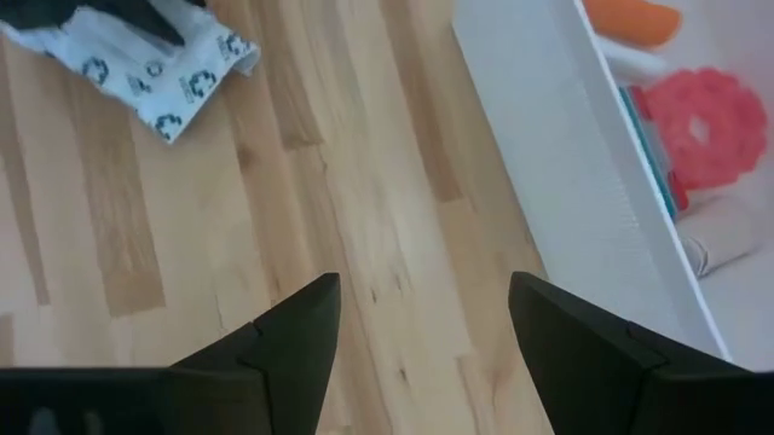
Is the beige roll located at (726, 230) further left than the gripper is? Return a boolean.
false
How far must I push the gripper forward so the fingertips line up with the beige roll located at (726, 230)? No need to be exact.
about 10 inches
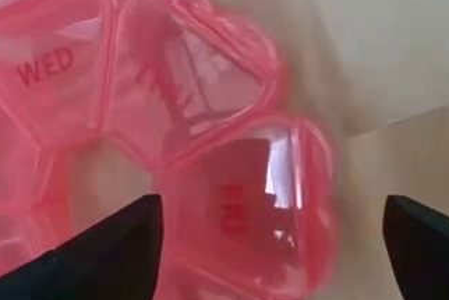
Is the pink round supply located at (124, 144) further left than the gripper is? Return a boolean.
true
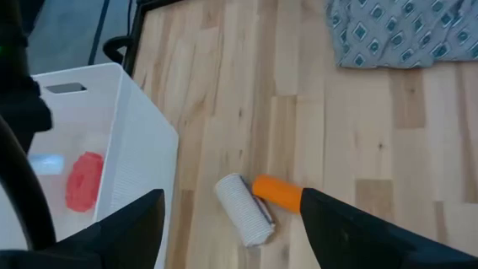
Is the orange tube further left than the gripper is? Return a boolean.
false
